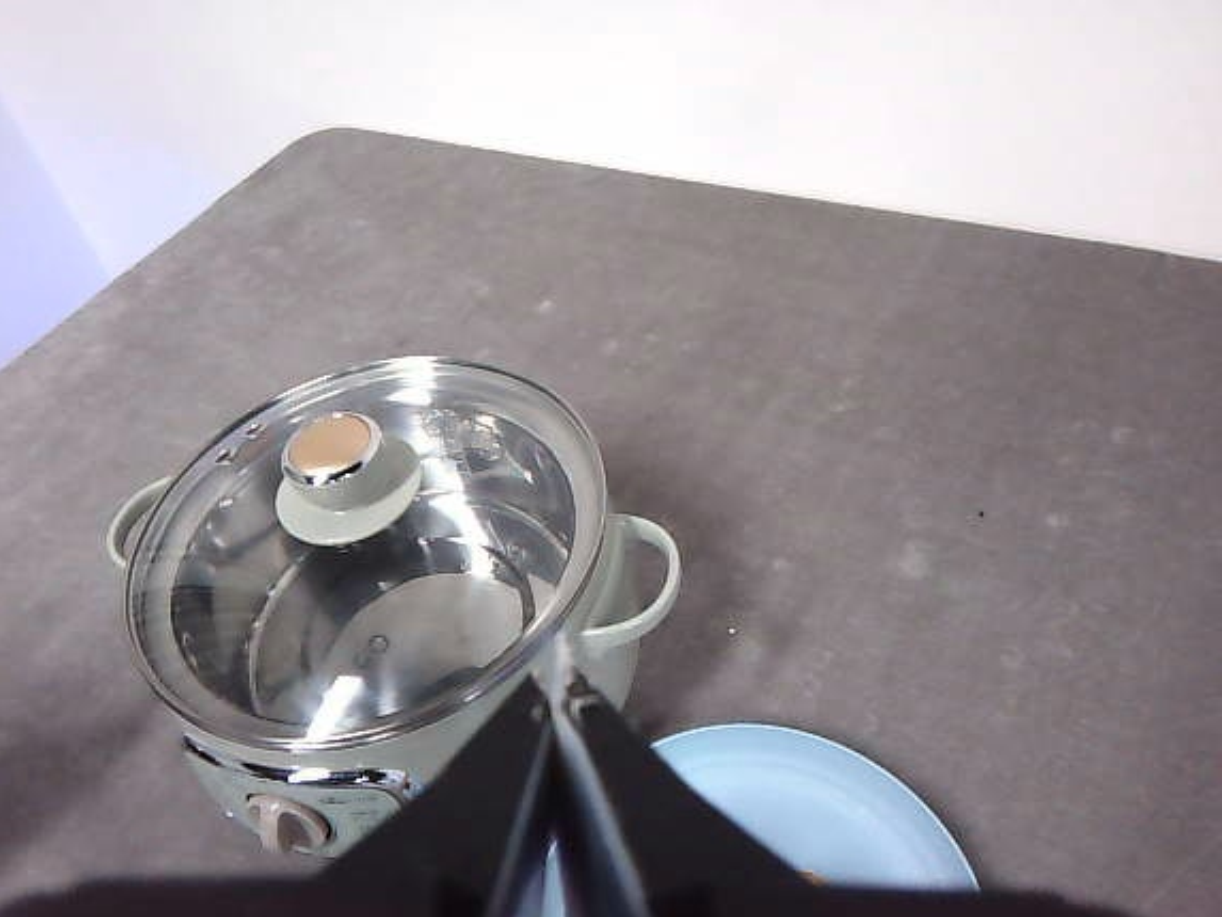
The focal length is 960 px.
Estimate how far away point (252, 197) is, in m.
0.994
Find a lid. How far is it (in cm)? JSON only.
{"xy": [391, 606], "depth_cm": 58.4}
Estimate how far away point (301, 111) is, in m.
1.099
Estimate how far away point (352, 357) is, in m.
0.788
